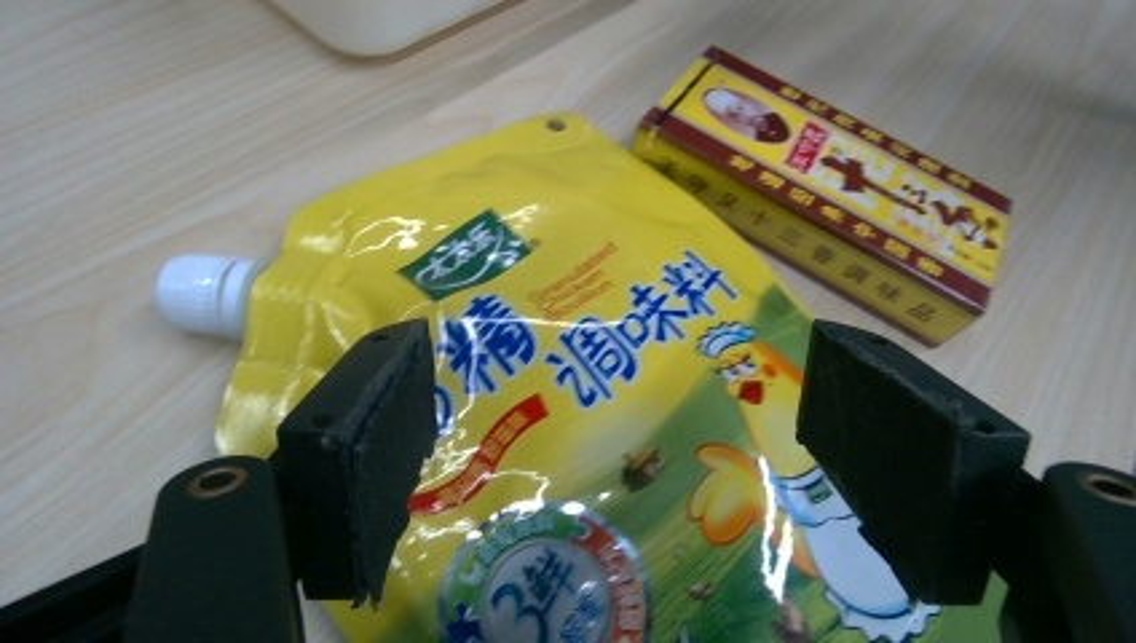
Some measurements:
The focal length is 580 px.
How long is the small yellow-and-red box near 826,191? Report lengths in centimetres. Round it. 12 centimetres.
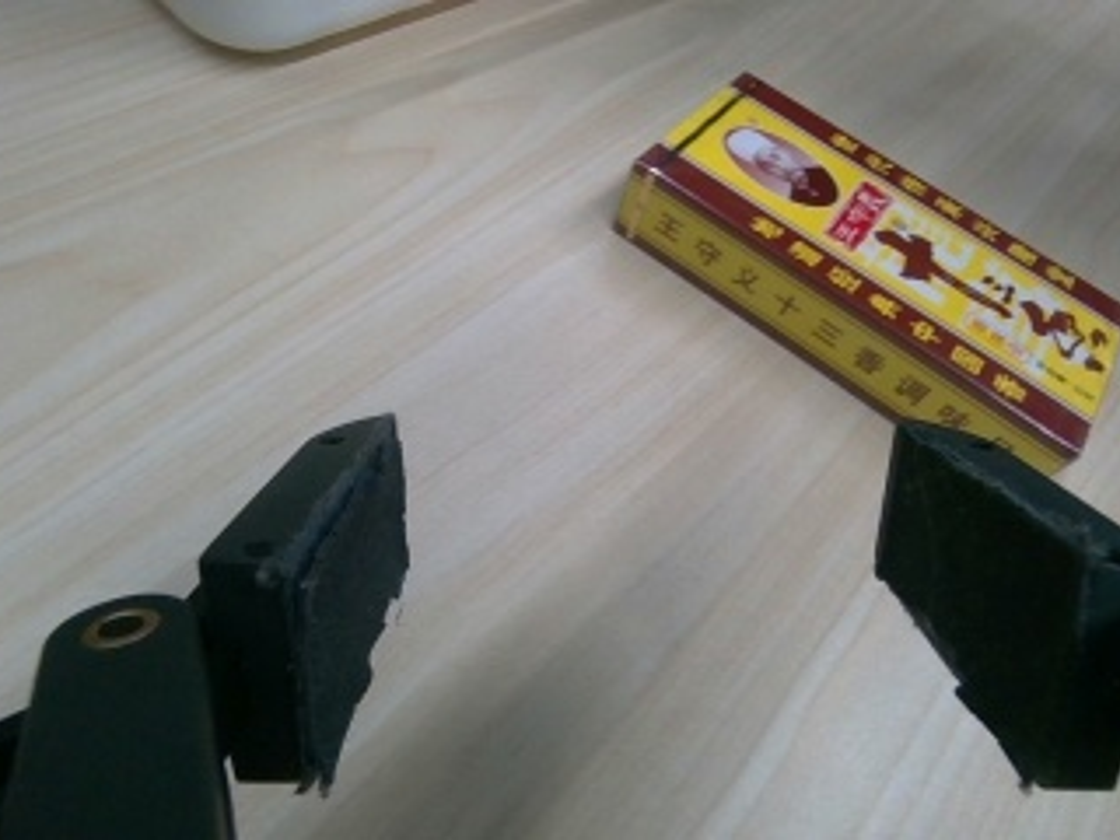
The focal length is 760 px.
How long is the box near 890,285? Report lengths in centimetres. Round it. 12 centimetres.
